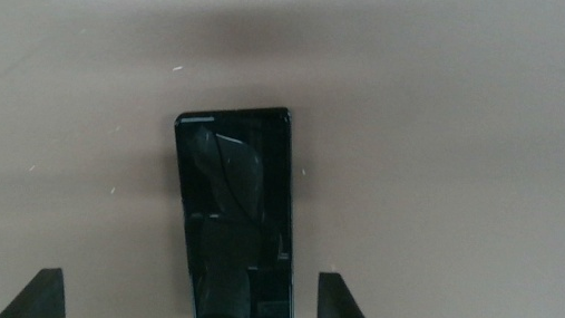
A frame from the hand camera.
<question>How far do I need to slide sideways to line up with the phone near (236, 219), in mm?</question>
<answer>Close to 21 mm right.</answer>
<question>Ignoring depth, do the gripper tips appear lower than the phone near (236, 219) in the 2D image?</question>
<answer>Yes.</answer>
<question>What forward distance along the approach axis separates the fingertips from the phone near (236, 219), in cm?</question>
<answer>Around 11.7 cm forward.</answer>
